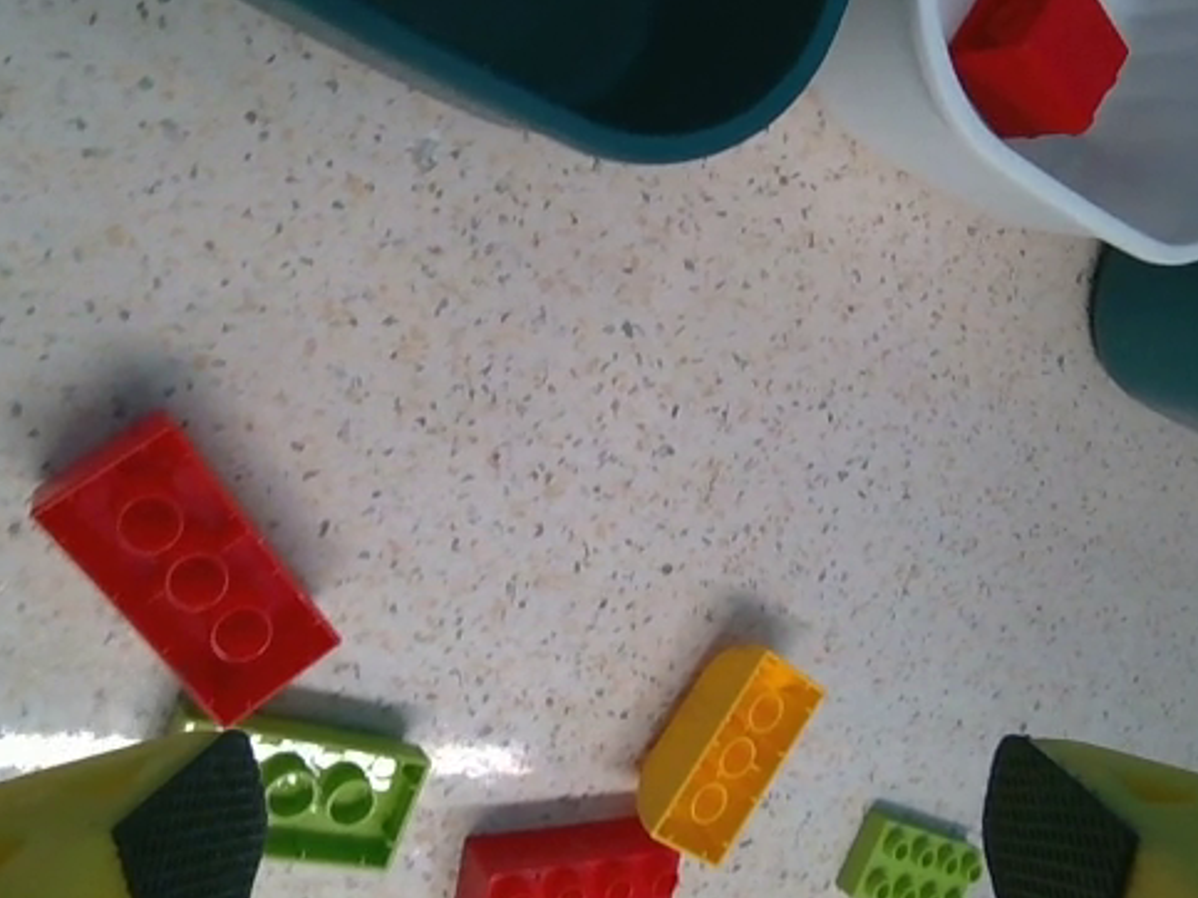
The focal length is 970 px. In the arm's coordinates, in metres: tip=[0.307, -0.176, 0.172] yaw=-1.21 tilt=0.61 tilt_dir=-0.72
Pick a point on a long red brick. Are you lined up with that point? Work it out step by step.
Long red brick: at (187, 564)
Going straight down, the gripper lands at: (273, 460)
Gap right in the image ≈ -0.024 m
Gap up in the image ≈ -0.016 m
Image right, in the arm's axes = (cos(yaw), sin(yaw)) = (cos(-1.21), sin(-1.21)) = (0.353, -0.936)
Image up, in the arm's axes = (-sin(yaw), cos(yaw)) = (0.936, 0.353)
Move = gap right × image right + gap up × image up = -0.024 × (0.353, -0.936) + (-0.016) × (0.936, 0.353) = (-0.023, 0.017) m
Goal = tip + move = (0.307, -0.176) + (-0.023, 0.017) = (0.284, -0.159) m
Length of the move = √((-0.023)² + 0.017²) = 0.029 m
Lined up (within 0.02 m)? 0.029 ≥ 0.02, so no
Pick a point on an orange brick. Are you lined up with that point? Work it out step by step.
Orange brick: at (727, 750)
Going straight down, the gripper lands at: (273, 460)
Gap right in the image ≈ 0.120 m
Gap up in the image ≈ -0.099 m
Image right, in the arm's axes = (cos(yaw), sin(yaw)) = (cos(-1.21), sin(-1.21)) = (0.353, -0.936)
Image up, in the arm's axes = (-sin(yaw), cos(yaw)) = (0.936, 0.353)
Move = gap right × image right + gap up × image up = 0.120 × (0.353, -0.936) + (-0.099) × (0.936, 0.353) = (-0.050, -0.147) m
Goal = tip + move = (0.307, -0.176) + (-0.050, -0.147) = (0.257, -0.323) m
Length of the move = √((-0.050)² + (-0.147)²) = 0.155 m
Lined up (within 0.02 m)? 0.155 ≥ 0.02, so no
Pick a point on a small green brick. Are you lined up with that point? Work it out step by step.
Small green brick: at (906, 862)
Going straight down, the gripper lands at: (273, 460)
Gap right in the image ≈ 0.213 m
Gap up in the image ≈ -0.178 m
Image right, in the arm's axes = (cos(yaw), sin(yaw)) = (cos(-1.21), sin(-1.21)) = (0.353, -0.936)
Image up, in the arm's axes = (-sin(yaw), cos(yaw)) = (0.936, 0.353)
Move = gap right × image right + gap up × image up = 0.213 × (0.353, -0.936) + (-0.178) × (0.936, 0.353) = (-0.091, -0.262) m
Goal = tip + move = (0.307, -0.176) + (-0.091, -0.262) = (0.216, -0.438) m
Length of the move = √((-0.091)² + (-0.262)²) = 0.277 m
Lined up (within 0.02 m)? 0.277 ≥ 0.02, so no
